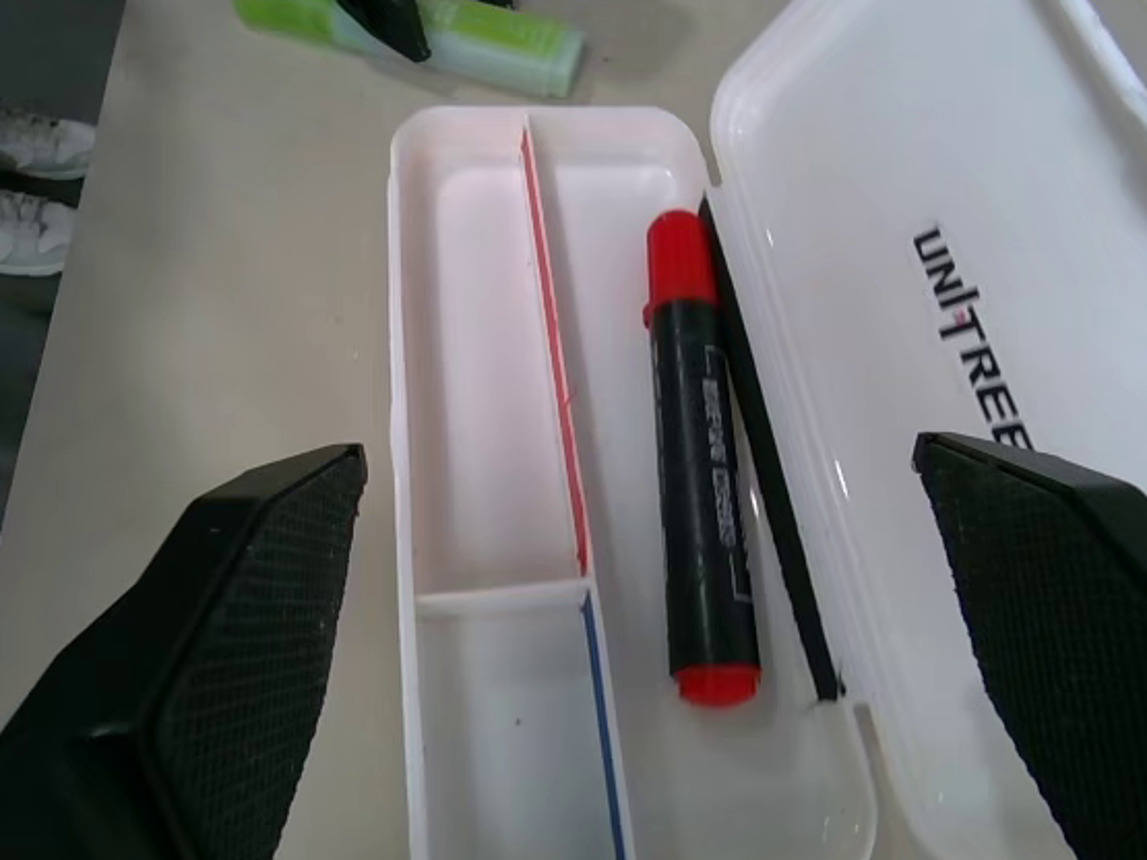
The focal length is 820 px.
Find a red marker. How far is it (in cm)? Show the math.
Position in the image: (699, 464)
Edge pixels: (657, 463), (735, 455)
Apparent size = √((735 − 657)² + (463 − 455)²) = 78 px
Physical size ≈ 1.9 cm
Depth = focal length × physical size ÷ apparent size = 820 × 1.9 ÷ 78 = 20.0 cm
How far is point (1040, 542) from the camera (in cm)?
7.7
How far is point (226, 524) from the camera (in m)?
0.072
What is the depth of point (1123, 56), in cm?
14.4
